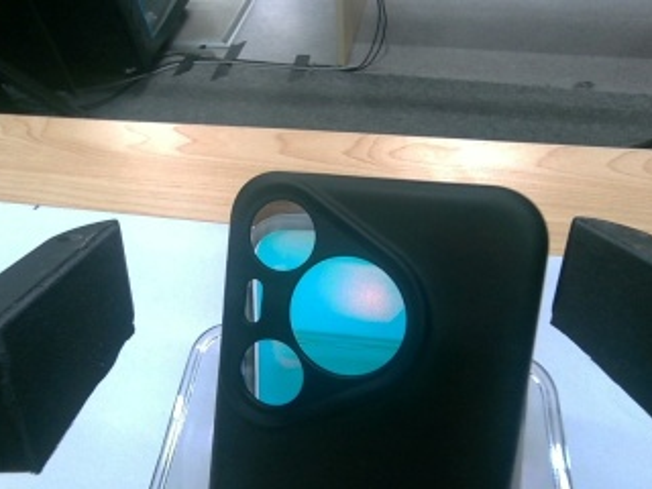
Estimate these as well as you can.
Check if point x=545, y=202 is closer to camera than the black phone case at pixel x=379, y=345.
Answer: No
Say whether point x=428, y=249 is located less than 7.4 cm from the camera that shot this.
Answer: No
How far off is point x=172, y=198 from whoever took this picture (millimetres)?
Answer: 291 mm
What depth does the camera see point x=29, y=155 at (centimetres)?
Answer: 32.4 cm
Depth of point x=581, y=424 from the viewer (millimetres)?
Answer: 178 mm
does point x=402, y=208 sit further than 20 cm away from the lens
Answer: No
